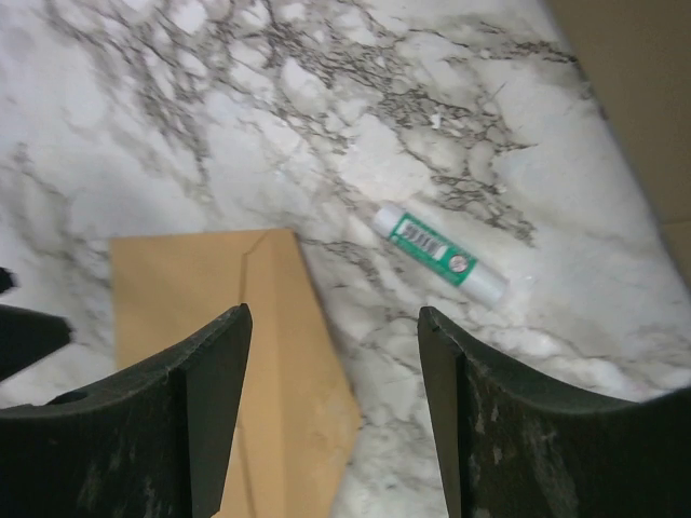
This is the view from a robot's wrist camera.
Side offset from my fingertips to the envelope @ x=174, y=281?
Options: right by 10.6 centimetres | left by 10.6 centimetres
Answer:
left by 10.6 centimetres
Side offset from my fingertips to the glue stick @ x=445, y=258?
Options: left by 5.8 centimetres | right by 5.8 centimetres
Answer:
right by 5.8 centimetres
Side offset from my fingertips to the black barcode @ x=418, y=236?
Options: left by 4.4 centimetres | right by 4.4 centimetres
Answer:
right by 4.4 centimetres
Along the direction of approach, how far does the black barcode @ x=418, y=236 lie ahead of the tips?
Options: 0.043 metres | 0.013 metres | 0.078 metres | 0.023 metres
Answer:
0.078 metres
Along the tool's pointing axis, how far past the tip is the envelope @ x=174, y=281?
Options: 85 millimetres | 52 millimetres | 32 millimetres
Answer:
85 millimetres
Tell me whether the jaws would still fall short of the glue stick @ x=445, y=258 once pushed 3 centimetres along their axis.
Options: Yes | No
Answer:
Yes
